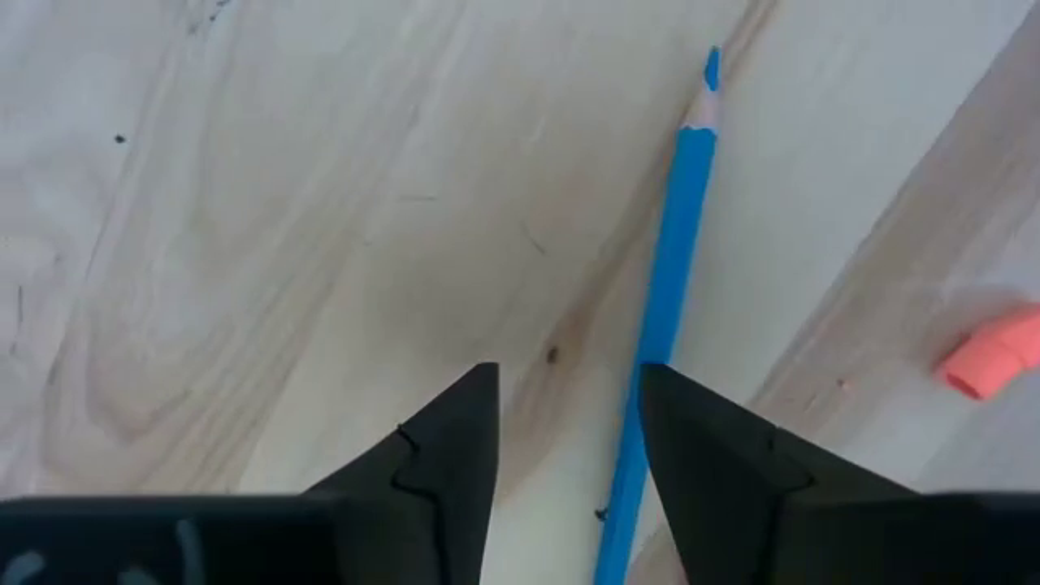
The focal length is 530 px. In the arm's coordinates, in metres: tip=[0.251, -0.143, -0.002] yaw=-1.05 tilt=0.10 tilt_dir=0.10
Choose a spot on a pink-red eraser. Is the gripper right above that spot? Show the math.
Pink-red eraser: pixel (992, 351)
Going straight down, the gripper lands at: (569, 378)
Offset right in the picture ~ 0.086 m
Offset up in the picture ~ 0.007 m
Picture right, in the arm's axes = (cos(yaw), sin(yaw)) = (cos(-1.05), sin(-1.05)) = (0.498, -0.867)
Picture up, in the arm's axes = (-sin(yaw), cos(yaw)) = (0.867, 0.498)
Move = offset right * picture right + offset up * picture up = 0.086 * (0.498, -0.867) + 0.007 * (0.867, 0.498) = (0.049, -0.071) m
New position = tip + move = (0.251, -0.143) + (0.049, -0.071) = (0.300, -0.214) m
Distance to move = sqrt(0.049**2 + (-0.071)**2) = 0.086 m
Lined up (within 0.02 m)? 0.086 >= 0.02, so no
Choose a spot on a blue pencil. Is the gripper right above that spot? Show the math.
Blue pencil: pixel (665, 309)
Going straight down, the gripper lands at: (569, 378)
Offset right in the picture ~ 0.020 m
Offset up in the picture ~ 0.016 m
Picture right, in the arm's axes = (cos(yaw), sin(yaw)) = (cos(-1.05), sin(-1.05)) = (0.498, -0.867)
Picture up, in the arm's axes = (-sin(yaw), cos(yaw)) = (0.867, 0.498)
Move = offset right * picture right + offset up * picture up = 0.020 * (0.498, -0.867) + 0.016 * (0.867, 0.498) = (0.024, -0.009) m
New position = tip + move = (0.251, -0.143) + (0.024, -0.009) = (0.275, -0.152) m
Distance to move = sqrt(0.024**2 + (-0.009)**2) = 0.026 m
Lined up (within 0.02 m)? 0.026 >= 0.02, so no
